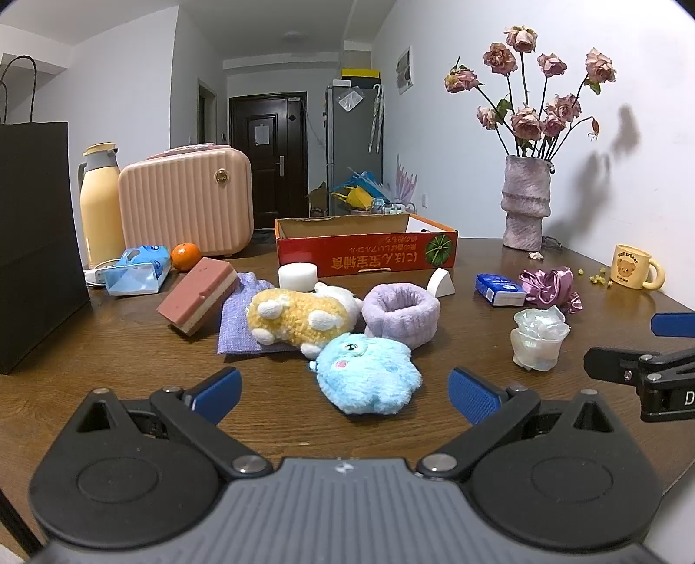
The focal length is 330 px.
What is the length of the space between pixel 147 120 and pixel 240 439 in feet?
10.224

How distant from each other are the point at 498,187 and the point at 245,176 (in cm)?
105.2

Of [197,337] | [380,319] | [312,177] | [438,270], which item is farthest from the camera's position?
[312,177]

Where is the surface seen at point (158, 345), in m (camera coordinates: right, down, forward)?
(-0.224, 0.067, 0.338)

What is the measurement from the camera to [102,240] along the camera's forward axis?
0.615m

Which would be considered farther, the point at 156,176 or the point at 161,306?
the point at 156,176

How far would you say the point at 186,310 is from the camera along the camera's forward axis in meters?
0.343

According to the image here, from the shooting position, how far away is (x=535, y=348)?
0.271 m

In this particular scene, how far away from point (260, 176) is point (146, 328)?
15.739ft

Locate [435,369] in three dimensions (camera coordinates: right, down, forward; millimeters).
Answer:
(87, 78, 302)

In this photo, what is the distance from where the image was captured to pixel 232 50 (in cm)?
335.0

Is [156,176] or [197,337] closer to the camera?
[197,337]

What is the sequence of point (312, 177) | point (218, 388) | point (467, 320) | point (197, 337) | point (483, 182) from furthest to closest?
point (312, 177)
point (483, 182)
point (467, 320)
point (197, 337)
point (218, 388)

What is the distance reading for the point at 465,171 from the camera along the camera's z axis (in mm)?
1487

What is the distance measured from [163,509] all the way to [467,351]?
334mm

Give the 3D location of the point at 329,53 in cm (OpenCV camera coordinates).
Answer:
(-23.8, -344.8, 381.7)

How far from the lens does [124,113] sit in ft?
7.053

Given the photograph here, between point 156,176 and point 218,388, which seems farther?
point 156,176

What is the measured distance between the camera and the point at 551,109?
545 mm

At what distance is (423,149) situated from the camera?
200.9 centimetres

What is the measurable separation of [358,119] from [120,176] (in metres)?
2.867

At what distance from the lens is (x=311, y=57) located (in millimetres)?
3845

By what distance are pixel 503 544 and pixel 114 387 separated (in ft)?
1.136
